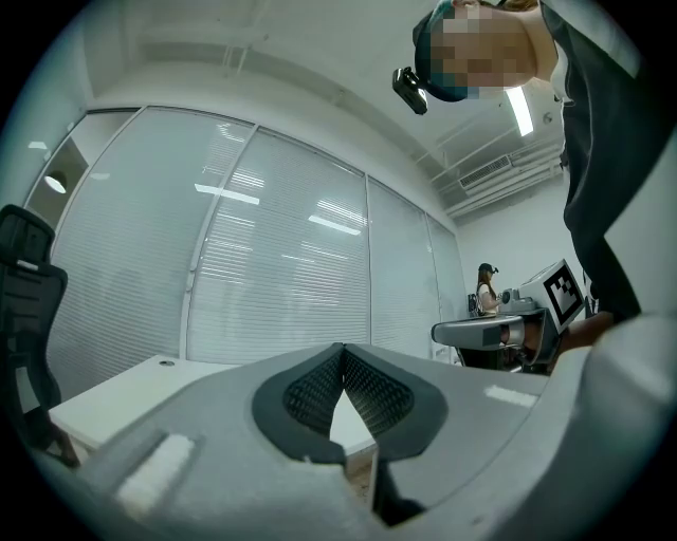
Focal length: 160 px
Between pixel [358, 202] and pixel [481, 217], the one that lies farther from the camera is pixel [481, 217].
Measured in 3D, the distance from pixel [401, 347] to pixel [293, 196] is 147 cm.
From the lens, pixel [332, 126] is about 147 cm away.
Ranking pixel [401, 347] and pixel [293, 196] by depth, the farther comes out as pixel [401, 347].
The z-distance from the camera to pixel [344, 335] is 100 cm.
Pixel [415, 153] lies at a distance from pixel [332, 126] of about 168 cm.
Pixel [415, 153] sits 231 cm from the camera.
